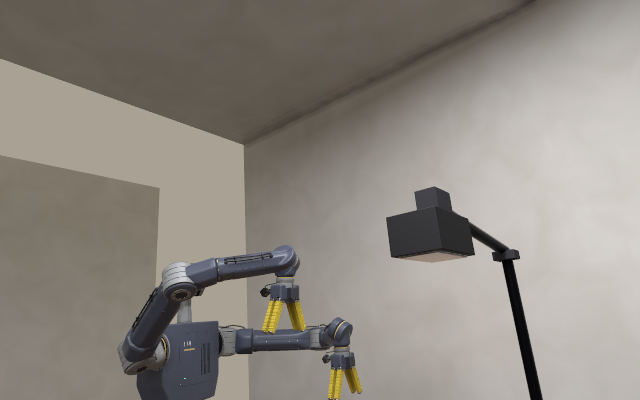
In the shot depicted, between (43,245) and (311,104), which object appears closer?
(311,104)

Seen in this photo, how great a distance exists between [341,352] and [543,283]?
117.2 cm

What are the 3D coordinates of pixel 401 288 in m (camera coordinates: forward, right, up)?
(2.459, 0.517, -0.562)

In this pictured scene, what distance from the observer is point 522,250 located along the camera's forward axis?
2.056m

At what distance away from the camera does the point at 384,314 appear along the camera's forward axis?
250.3cm

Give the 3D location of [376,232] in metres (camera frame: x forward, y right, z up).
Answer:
(2.648, 0.386, -0.222)

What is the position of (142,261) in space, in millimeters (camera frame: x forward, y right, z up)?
(4514, -2067, -716)

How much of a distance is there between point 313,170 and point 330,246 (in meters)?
0.646

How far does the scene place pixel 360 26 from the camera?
2331 mm

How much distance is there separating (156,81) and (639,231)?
2.920 metres

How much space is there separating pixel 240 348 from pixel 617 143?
2.045 m

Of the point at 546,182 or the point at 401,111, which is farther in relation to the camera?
the point at 401,111

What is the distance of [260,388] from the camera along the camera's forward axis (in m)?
3.082

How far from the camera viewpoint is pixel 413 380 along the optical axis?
2.308 metres

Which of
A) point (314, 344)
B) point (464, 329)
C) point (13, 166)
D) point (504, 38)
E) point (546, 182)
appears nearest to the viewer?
point (314, 344)

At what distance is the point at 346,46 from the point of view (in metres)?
2.496

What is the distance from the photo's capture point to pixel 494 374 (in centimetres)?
203.9

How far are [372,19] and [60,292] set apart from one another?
3797 millimetres

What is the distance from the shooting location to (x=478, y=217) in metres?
2.231

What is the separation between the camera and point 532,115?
2.140 meters

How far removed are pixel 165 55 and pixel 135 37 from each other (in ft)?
0.677

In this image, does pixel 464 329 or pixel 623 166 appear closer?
pixel 623 166

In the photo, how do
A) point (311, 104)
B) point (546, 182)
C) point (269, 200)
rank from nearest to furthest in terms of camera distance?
point (546, 182)
point (311, 104)
point (269, 200)
